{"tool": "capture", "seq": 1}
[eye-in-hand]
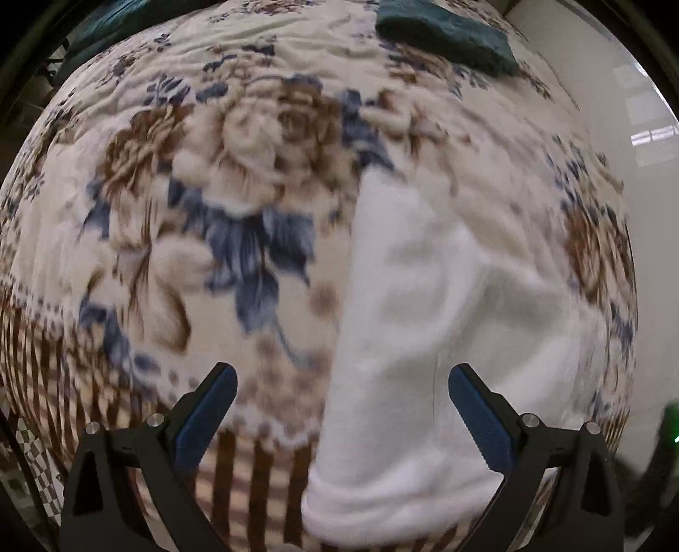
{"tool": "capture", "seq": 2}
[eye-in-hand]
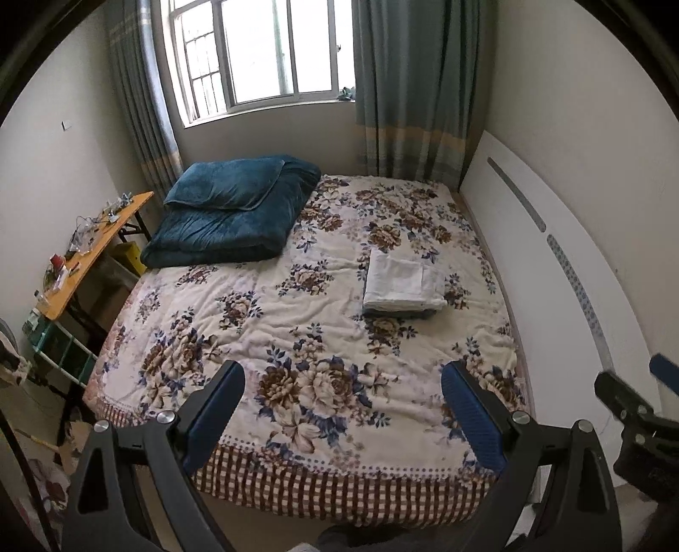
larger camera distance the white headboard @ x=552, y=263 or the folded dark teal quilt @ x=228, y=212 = the folded dark teal quilt
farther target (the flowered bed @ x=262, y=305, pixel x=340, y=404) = the flowered bed @ x=262, y=305
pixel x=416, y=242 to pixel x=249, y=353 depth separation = 12.7 inches
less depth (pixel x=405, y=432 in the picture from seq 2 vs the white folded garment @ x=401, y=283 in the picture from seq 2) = pixel x=405, y=432 in the picture from seq 2
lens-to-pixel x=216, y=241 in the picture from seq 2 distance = 40.1 inches
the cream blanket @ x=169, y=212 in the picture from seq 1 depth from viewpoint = 7.7 inches
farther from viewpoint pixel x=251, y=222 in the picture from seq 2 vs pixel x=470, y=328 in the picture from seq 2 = pixel x=251, y=222 in the picture from seq 2
